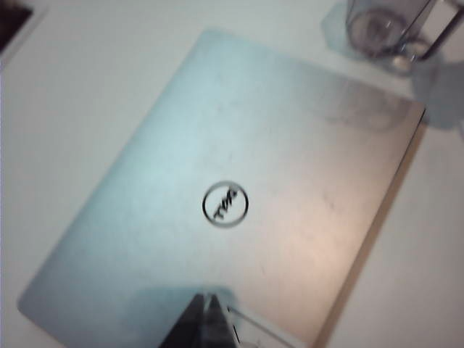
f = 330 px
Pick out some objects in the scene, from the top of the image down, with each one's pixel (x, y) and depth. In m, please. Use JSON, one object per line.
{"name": "clear glass mug", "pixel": [375, 28], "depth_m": 0.342}
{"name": "silver laptop", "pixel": [257, 180], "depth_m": 0.286}

